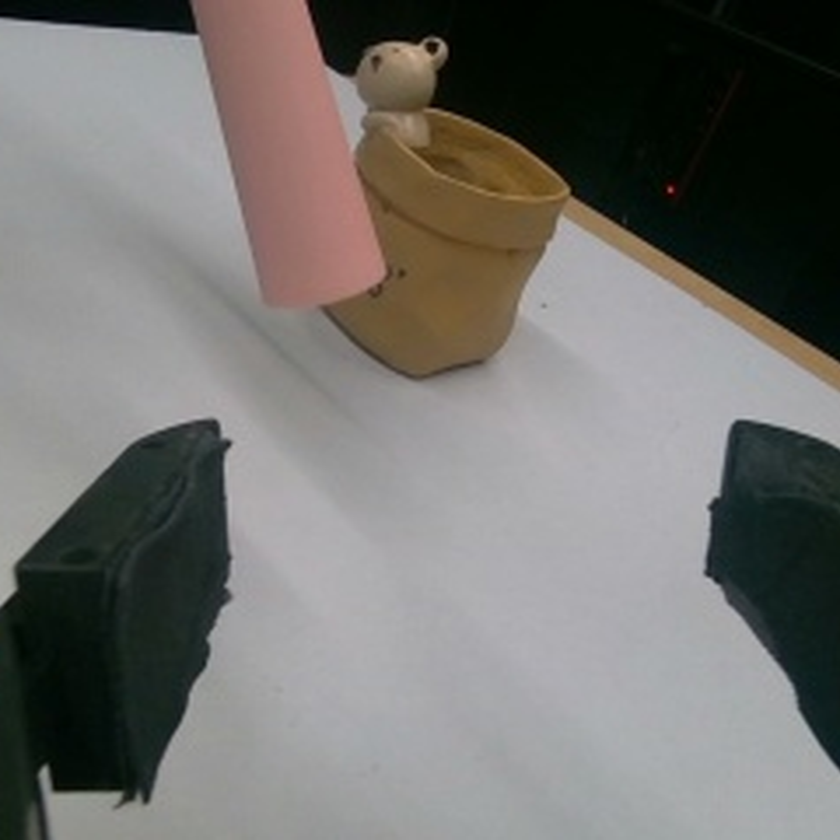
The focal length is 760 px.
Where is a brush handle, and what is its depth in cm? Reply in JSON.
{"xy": [281, 141], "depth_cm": 17.2}
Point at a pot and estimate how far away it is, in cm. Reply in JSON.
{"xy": [456, 246], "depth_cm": 25.6}
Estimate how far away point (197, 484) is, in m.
0.084
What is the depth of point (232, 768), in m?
0.157
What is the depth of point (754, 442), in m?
0.093
